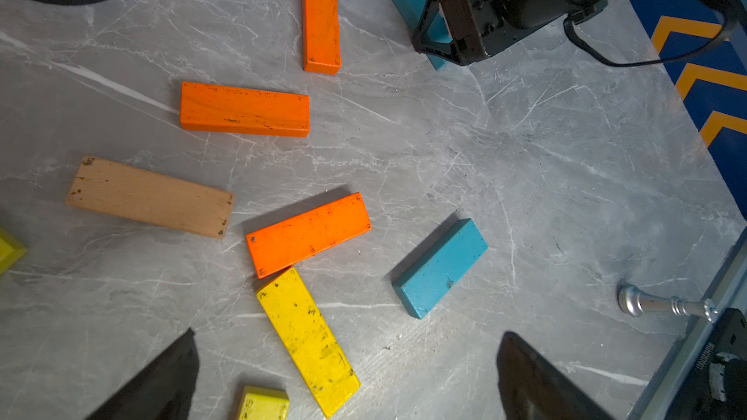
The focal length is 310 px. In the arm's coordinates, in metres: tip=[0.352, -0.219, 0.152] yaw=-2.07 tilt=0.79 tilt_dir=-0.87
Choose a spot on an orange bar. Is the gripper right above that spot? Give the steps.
Orange bar: at (306, 234)
Spot straight below the gripper: (288, 303)
Gap right in the image ≈ 0.011 m
Gap up in the image ≈ 0.042 m
Image right, in the arm's axes = (cos(yaw), sin(yaw)) = (cos(-2.07), sin(-2.07)) = (-0.479, -0.878)
Image up, in the arm's axes = (-sin(yaw), cos(yaw)) = (0.878, -0.479)
Move = gap right * image right + gap up * image up = 0.011 * (-0.479, -0.878) + 0.042 * (0.878, -0.479) = (0.032, -0.030) m
Goal = tip + move = (0.352, -0.219) + (0.032, -0.030) = (0.384, -0.249) m
Distance to move = sqrt(0.032^2 + (-0.030)^2) = 0.044 m
Lined up (within 0.02 m)? 0.044 >= 0.02, so no
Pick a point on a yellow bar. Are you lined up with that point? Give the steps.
Yellow bar: at (285, 298)
Spot straight below the gripper: (288, 303)
Gap right in the image ≈ -0.002 m
Gap up in the image ≈ 0.004 m
Image right, in the arm's axes = (cos(yaw), sin(yaw)) = (cos(-2.07), sin(-2.07)) = (-0.479, -0.878)
Image up, in the arm's axes = (-sin(yaw), cos(yaw)) = (0.878, -0.479)
Move = gap right * image right + gap up * image up = -0.002 * (-0.479, -0.878) + 0.004 * (0.878, -0.479) = (0.004, 0.000) m
Goal = tip + move = (0.352, -0.219) + (0.004, 0.000) = (0.356, -0.219) m
Distance to move = sqrt(0.004^2 + 0.000^2) = 0.004 m
Lined up (within 0.02 m)? 0.004 < 0.02, so yes
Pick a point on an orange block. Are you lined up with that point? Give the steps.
Orange block: at (218, 108)
Spot straight below the gripper: (288, 303)
Gap right in the image ≈ -0.054 m
Gap up in the image ≈ 0.123 m
Image right, in the arm's axes = (cos(yaw), sin(yaw)) = (cos(-2.07), sin(-2.07)) = (-0.479, -0.878)
Image up, in the arm's axes = (-sin(yaw), cos(yaw)) = (0.878, -0.479)
Move = gap right * image right + gap up * image up = -0.054 * (-0.479, -0.878) + 0.123 * (0.878, -0.479) = (0.134, -0.012) m
Goal = tip + move = (0.352, -0.219) + (0.134, -0.012) = (0.486, -0.231) m
Distance to move = sqrt(0.134^2 + (-0.012)^2) = 0.135 m
Lined up (within 0.02 m)? 0.135 >= 0.02, so no
